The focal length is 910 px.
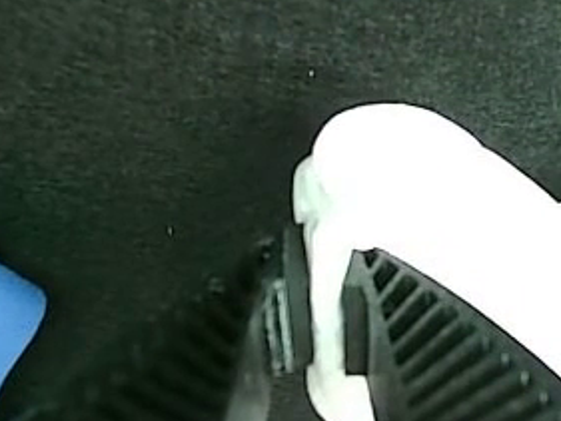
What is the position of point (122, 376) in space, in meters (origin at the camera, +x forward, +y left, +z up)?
(0.105, 0.017, -0.018)

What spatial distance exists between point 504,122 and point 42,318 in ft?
0.36

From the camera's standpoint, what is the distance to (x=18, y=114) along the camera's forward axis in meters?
0.17

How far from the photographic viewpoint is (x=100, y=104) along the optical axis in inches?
6.75

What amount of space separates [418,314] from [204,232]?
0.08 metres

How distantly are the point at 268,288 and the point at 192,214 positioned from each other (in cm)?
6.5

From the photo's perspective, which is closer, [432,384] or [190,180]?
[432,384]

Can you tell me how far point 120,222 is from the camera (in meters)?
0.19

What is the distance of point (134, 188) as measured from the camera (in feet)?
0.61

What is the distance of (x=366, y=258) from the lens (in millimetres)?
136

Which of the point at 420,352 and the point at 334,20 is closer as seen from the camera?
the point at 420,352

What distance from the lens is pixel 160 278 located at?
201 mm

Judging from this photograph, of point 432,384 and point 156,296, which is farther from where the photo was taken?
point 156,296

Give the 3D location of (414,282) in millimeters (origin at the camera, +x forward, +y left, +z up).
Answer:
(124, -18, -10)

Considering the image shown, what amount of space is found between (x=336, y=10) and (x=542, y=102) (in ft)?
0.14

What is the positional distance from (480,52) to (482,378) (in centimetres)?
7.4

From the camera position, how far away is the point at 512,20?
154 millimetres

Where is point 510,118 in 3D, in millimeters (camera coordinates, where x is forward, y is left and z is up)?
(167, -43, 17)

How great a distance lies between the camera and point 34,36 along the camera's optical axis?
16.2 cm

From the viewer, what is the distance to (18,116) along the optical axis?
0.17m

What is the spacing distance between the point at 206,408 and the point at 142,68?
81mm
